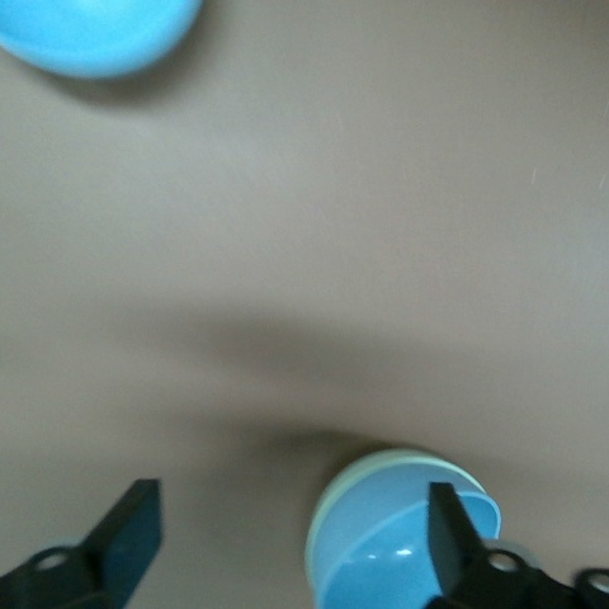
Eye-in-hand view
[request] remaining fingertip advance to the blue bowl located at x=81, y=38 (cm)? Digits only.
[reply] 15
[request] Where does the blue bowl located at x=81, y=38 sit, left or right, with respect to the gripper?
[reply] left
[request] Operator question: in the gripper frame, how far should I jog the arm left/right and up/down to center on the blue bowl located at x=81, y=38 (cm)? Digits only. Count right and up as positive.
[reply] -14, 21
